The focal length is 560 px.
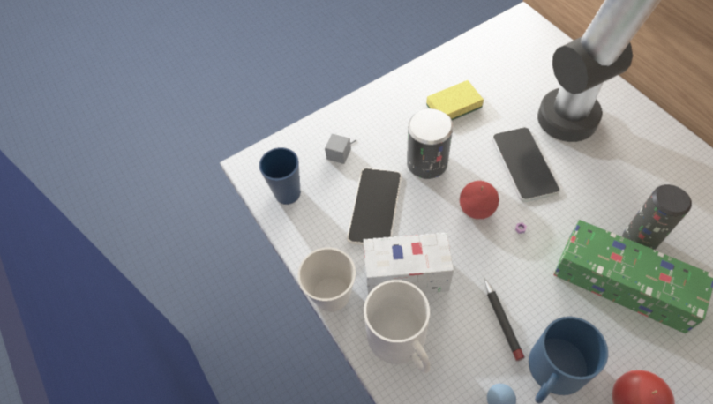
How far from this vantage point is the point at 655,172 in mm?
981

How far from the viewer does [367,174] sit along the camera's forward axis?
1002mm

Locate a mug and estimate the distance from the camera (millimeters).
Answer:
(398, 321), 862 millimeters

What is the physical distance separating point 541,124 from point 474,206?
24.7 centimetres

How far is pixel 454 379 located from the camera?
32.11 inches

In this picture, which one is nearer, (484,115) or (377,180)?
(377,180)

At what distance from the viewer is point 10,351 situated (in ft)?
1.676

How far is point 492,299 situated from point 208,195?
1113mm

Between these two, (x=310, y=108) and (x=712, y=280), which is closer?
(x=712, y=280)

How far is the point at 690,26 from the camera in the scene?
0.930 metres

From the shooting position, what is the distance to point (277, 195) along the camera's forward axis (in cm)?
95.9

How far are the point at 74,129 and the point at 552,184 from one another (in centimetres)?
161.9

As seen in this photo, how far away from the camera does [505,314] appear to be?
0.850m

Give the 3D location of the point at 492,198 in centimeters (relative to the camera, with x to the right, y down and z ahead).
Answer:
(22.0, -0.6, 90.9)

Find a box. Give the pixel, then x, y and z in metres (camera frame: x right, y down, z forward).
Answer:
[409,261], at (0.079, 0.088, 0.831)

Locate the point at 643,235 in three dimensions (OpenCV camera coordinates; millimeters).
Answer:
(434, 50, 853)

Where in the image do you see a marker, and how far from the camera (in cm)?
(504, 323), 84.1 cm

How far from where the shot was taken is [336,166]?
3.363ft

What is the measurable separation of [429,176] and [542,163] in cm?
20.1

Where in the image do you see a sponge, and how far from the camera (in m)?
(456, 100), 1.060 m

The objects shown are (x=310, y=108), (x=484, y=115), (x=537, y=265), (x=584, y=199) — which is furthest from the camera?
(x=310, y=108)
